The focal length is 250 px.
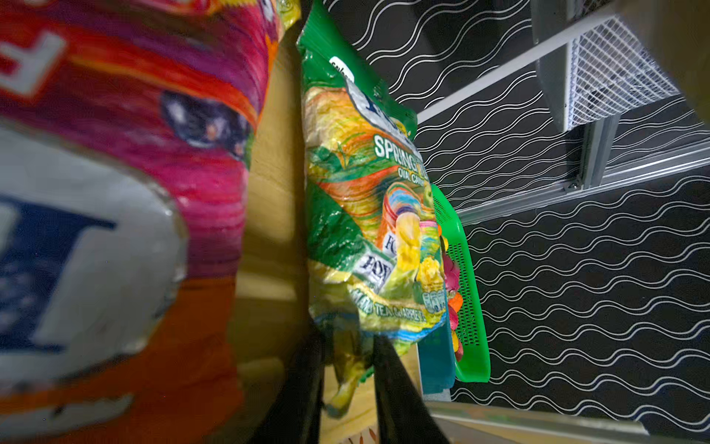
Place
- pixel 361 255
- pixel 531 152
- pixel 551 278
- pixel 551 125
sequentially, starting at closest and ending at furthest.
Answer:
pixel 361 255 → pixel 551 125 → pixel 531 152 → pixel 551 278

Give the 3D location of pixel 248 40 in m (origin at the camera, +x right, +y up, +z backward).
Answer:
(-0.027, 0.041, -0.066)

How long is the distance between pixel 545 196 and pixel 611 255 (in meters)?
0.168

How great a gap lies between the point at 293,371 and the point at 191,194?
0.056 metres

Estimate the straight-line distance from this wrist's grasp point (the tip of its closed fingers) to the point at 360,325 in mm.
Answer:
15

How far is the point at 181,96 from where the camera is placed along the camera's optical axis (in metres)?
0.051

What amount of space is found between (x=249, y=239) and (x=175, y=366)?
0.043m

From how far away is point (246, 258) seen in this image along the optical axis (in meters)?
0.085

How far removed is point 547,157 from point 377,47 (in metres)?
0.450

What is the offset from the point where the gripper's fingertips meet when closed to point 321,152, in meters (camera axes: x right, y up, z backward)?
(-0.010, 0.072, -0.009)

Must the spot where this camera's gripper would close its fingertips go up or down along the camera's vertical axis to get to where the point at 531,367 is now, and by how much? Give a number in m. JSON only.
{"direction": "down", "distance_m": 0.281}

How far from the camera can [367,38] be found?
1.011ft

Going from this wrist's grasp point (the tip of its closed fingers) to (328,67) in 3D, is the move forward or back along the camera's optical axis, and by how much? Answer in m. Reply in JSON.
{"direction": "forward", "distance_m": 0.022}

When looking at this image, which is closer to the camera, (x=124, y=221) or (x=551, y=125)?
(x=124, y=221)

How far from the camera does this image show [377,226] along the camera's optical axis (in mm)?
100

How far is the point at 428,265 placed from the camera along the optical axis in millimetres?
123

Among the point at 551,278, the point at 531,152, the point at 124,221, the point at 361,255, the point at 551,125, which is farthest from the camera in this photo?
the point at 551,278

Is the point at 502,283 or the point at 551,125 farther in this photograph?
the point at 502,283

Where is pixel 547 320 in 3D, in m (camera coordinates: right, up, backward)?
(0.451, -0.239, -0.562)

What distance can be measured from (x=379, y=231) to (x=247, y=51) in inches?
2.76

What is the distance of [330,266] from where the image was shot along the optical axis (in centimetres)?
8.8

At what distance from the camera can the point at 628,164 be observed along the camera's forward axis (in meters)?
0.543

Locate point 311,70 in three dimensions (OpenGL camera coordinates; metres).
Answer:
(-0.017, 0.057, -0.111)

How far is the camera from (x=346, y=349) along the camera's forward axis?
8.6cm

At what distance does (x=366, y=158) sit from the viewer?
4.32 inches

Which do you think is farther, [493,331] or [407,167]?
[493,331]

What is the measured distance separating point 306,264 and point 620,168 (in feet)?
2.526
